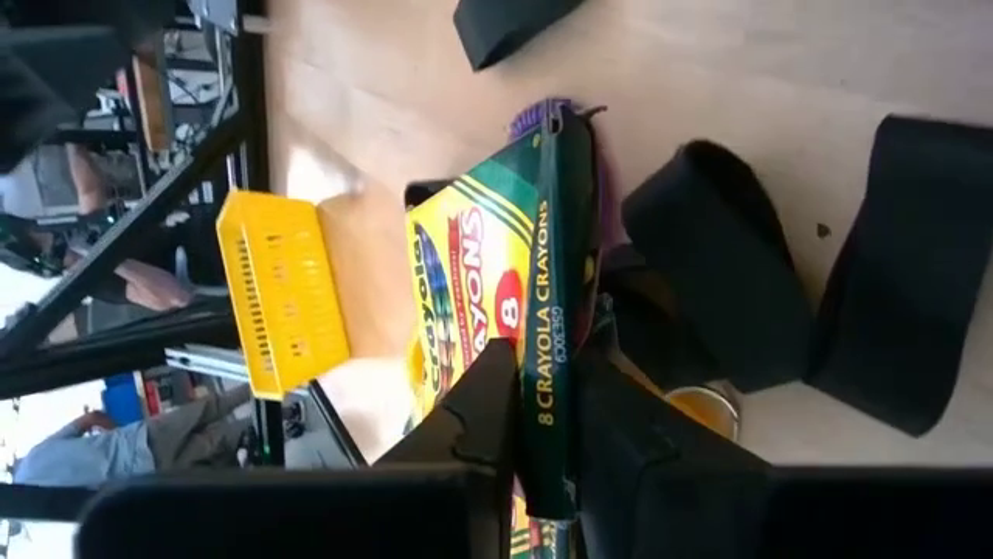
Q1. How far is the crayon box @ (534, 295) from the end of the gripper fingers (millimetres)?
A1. 25 mm.

